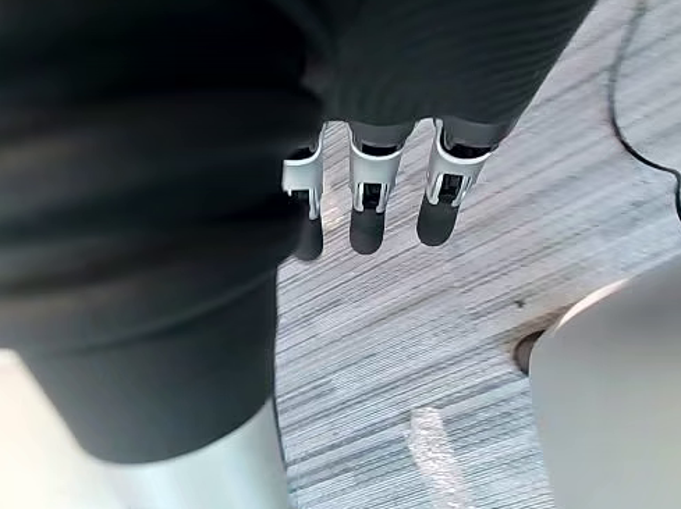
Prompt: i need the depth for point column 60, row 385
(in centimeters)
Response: 6.1 centimetres.

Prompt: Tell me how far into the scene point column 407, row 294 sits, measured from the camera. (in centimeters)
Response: 61.9 centimetres.

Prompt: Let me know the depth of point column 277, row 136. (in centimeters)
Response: 5.9 centimetres.

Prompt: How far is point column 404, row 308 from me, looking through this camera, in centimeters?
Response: 61.7 centimetres.

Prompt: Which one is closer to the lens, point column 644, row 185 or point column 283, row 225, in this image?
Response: Point column 283, row 225.

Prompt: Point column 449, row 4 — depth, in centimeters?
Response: 6.4 centimetres.

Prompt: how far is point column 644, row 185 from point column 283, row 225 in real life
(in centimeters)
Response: 60.2 centimetres.

